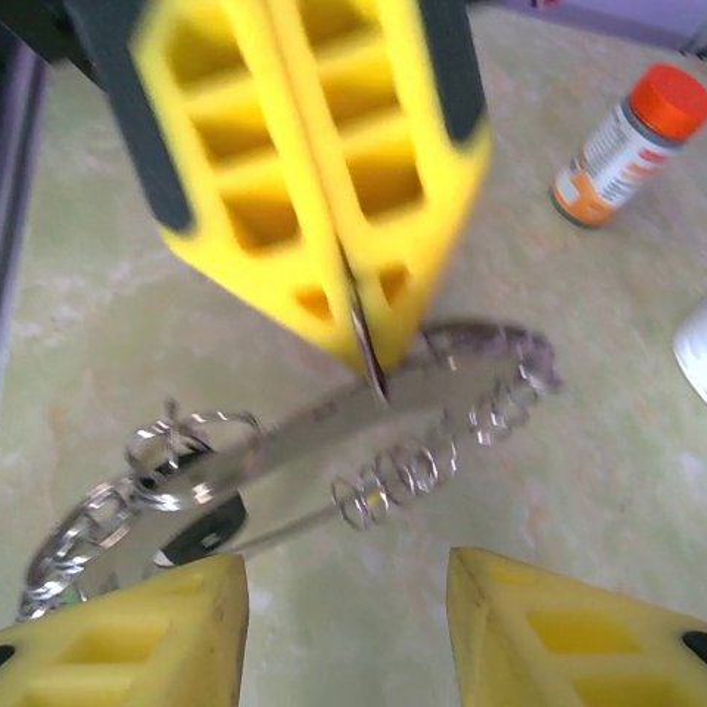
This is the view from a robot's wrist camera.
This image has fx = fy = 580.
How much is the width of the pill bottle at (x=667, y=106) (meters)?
0.050 m
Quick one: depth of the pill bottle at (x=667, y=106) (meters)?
0.356 m
